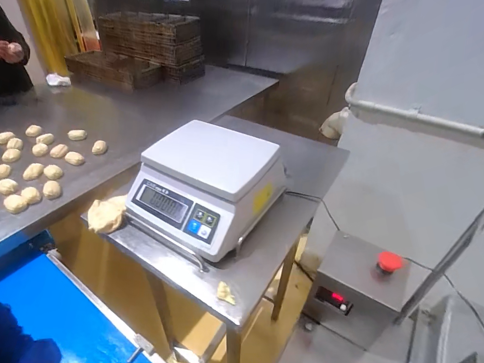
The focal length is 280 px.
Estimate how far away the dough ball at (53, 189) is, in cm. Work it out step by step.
Opposite edges: (42, 190), (62, 190)
Actual size ≈ 5.5 cm
Size in pixels = 62 - 42 = 20 px
Distance = focal length * actual size / size in pixels = 280 * 5.5 / 20 = 77.0 cm
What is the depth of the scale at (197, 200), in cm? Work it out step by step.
Opposite edges: (143, 151), (264, 214)
Actual size ≈ 28.2 cm
Size in pixels = sqrt((264 - 143)^2 + (214 - 151)^2) = 136 px
Distance = focal length * actual size / size in pixels = 280 * 28.2 / 136 = 58.1 cm
